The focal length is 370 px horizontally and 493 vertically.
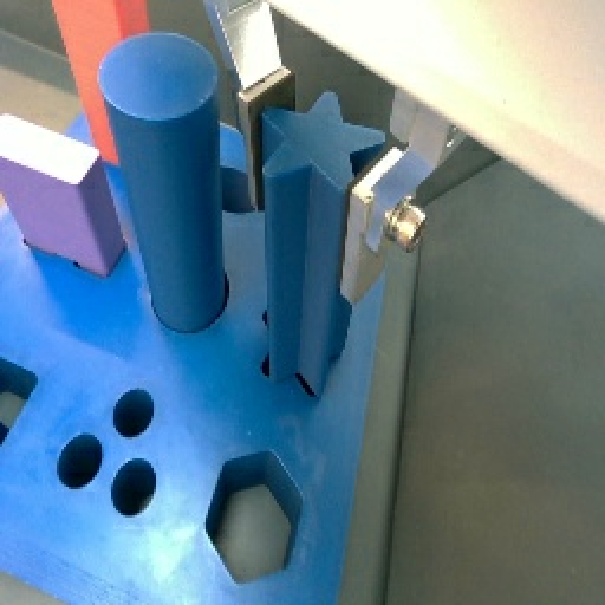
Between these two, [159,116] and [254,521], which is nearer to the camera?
[159,116]

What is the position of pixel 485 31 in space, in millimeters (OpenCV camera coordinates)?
(33, -35, 63)

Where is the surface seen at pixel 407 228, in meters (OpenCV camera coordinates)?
(0.032, -0.016, 0.104)

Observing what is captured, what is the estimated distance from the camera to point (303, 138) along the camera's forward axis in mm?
124

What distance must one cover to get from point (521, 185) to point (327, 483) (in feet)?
0.709

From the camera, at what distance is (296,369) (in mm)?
186

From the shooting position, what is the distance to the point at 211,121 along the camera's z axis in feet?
0.436

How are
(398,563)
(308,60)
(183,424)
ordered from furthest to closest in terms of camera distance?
(308,60)
(398,563)
(183,424)

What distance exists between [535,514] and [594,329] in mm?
79

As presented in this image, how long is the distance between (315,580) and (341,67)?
0.277m

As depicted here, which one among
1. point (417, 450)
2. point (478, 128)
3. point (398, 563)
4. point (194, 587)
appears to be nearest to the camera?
point (478, 128)

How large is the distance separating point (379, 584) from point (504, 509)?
0.074 m

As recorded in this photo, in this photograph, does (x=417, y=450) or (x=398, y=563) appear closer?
(x=398, y=563)

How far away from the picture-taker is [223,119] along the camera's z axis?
353 millimetres

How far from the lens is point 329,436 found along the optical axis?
0.185 meters

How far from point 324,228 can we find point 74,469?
150mm

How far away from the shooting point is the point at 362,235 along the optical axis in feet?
0.370

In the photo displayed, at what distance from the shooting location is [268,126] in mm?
130

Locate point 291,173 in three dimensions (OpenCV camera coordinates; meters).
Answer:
(-0.001, -0.031, 0.117)

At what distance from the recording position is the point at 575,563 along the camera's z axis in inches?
5.95

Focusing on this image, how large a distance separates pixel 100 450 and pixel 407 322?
0.694ft

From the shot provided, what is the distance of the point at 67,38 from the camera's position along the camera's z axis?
0.197 meters

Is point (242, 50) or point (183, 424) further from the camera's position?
point (183, 424)
